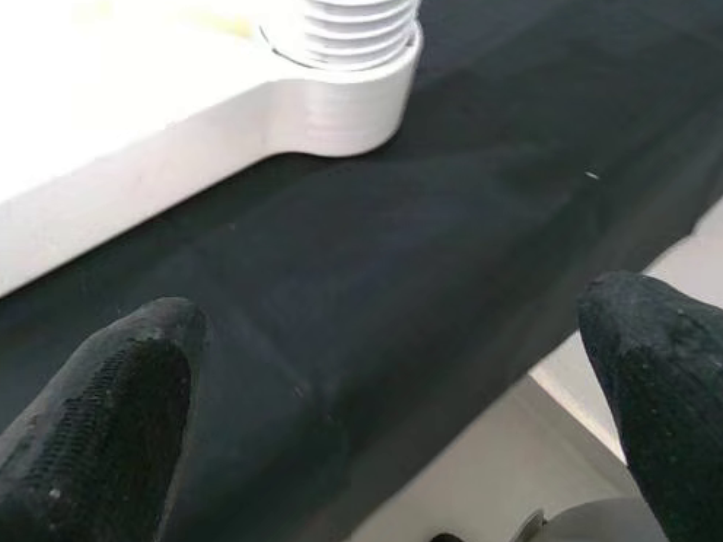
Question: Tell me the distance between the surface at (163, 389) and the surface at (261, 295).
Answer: 15.1 centimetres.

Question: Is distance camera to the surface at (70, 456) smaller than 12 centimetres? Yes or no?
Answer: Yes.

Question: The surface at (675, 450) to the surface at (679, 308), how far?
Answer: 2.0 centimetres.

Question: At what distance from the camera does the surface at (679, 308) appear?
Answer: 8.3 centimetres.

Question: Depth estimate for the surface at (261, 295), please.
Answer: 22.9 centimetres.

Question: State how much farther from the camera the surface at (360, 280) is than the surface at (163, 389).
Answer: 16.0 centimetres.

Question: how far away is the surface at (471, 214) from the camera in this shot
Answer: 26.4 centimetres.

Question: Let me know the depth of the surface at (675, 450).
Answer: 7.6 centimetres.

